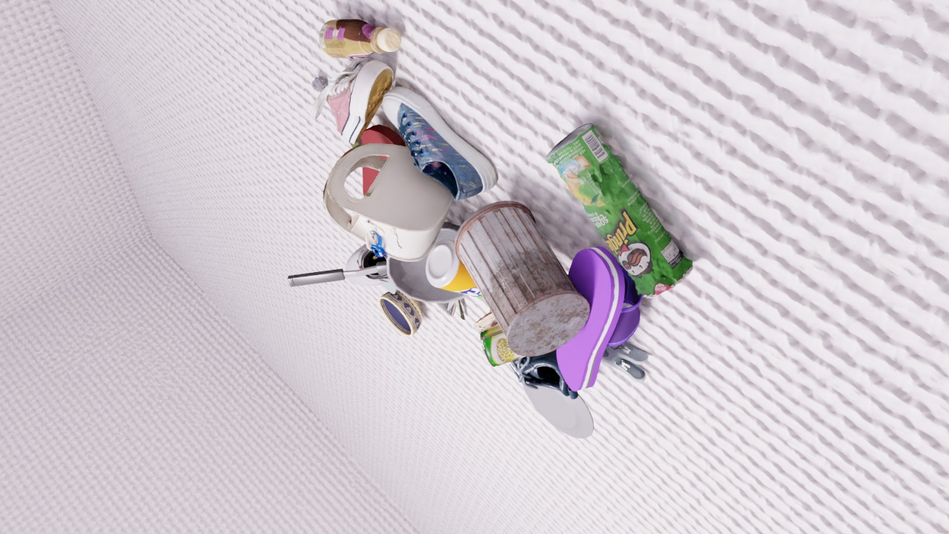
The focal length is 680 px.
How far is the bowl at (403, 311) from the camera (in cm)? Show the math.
Edges: (383, 294), (418, 329)
Real span across the line of sight ≈ 11.2 cm
Span in the image = √((418 − 383)² + (329 − 294)²) = 49 px
Depth = focal length × real span ÷ span in the image = 680 × 11.2 ÷ 49 = 155.4 cm
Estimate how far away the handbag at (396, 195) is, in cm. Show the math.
Edges: (337, 161), (436, 238)
Real span across the line of sight ≈ 20.2 cm
Span in the image = √((436 − 337)² + (238 − 161)²) = 125 px
Depth = focal length × real span ÷ span in the image = 680 × 20.2 ÷ 125 = 109.9 cm
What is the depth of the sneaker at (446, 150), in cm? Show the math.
Edges: (386, 93), (488, 190)
Real span across the line of sight ≈ 22.2 cm
Span in the image = √((488 − 386)² + (190 − 93)²) = 141 px
Depth = focal length × real span ÷ span in the image = 680 × 22.2 ÷ 141 = 107.1 cm
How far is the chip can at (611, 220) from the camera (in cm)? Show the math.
Edges: (564, 137), (672, 287)
Real span across the line of sight ≈ 22.8 cm
Span in the image = √((672 − 564)² + (287 − 137)²) = 185 px
Depth = focal length × real span ÷ span in the image = 680 × 22.8 ÷ 185 = 83.8 cm
